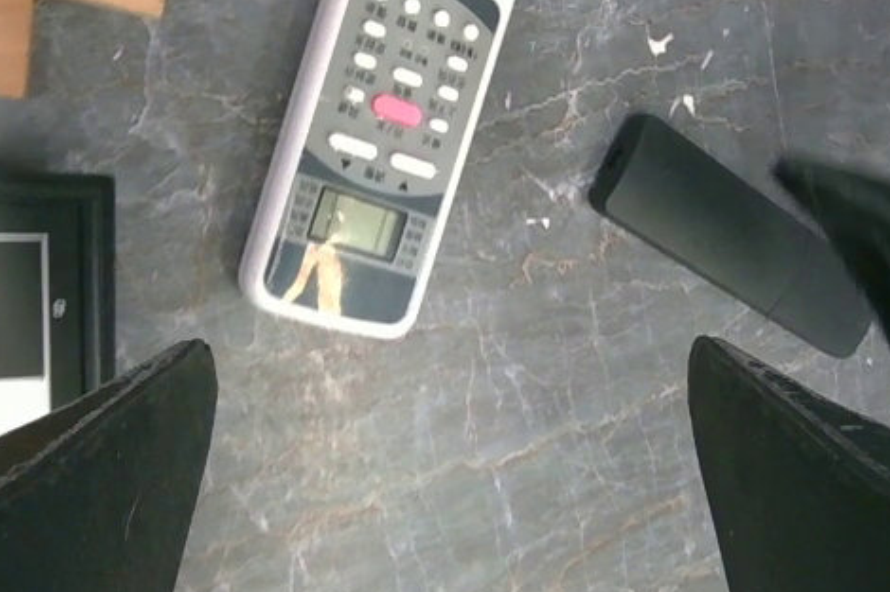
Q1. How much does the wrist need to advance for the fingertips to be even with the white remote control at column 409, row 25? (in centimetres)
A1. around 11.6 cm

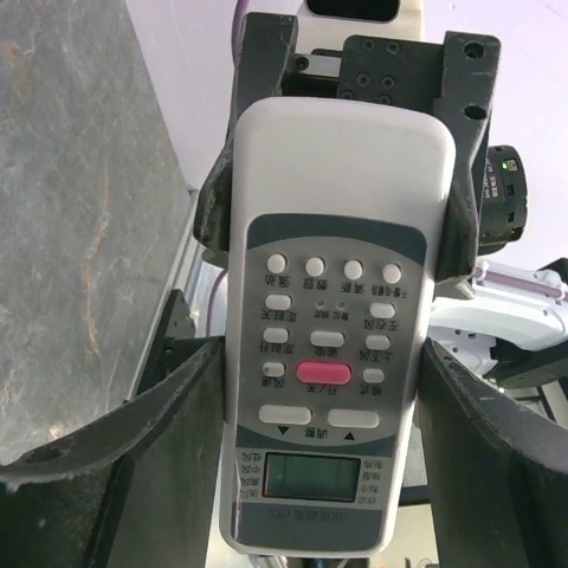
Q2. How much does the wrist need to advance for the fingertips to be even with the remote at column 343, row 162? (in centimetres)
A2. around 1.7 cm

